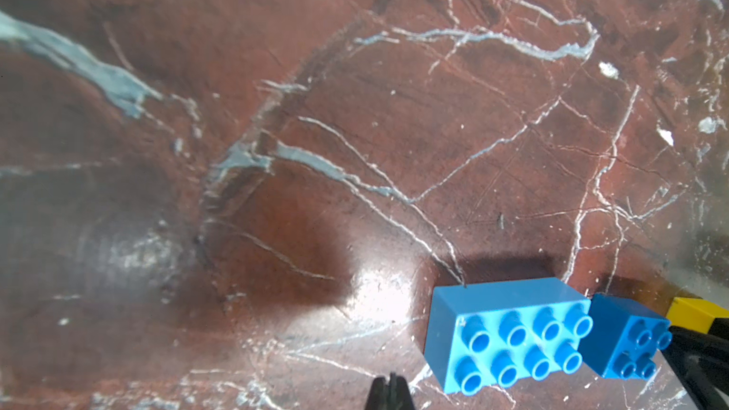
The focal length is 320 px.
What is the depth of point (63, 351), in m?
0.09
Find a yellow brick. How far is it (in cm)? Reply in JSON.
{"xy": [694, 313], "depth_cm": 18.1}
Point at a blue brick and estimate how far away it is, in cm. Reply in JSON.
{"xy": [507, 331], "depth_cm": 11.5}
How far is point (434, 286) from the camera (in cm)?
12.8
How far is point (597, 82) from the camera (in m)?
0.12
